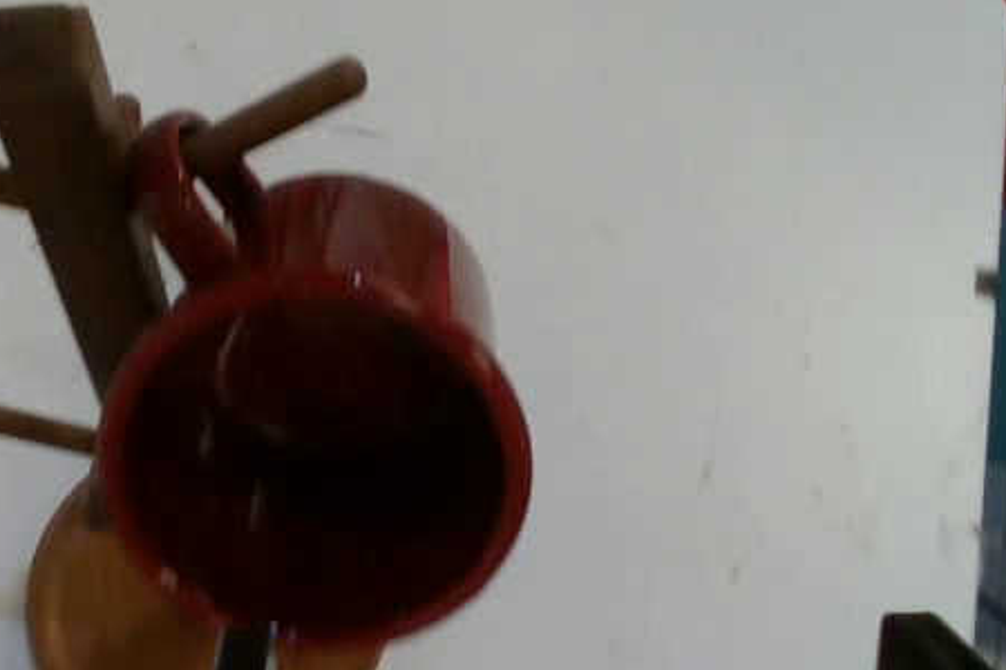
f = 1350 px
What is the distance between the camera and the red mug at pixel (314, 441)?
It's roughly 39.2cm from the lens.
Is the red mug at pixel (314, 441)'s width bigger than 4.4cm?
Yes
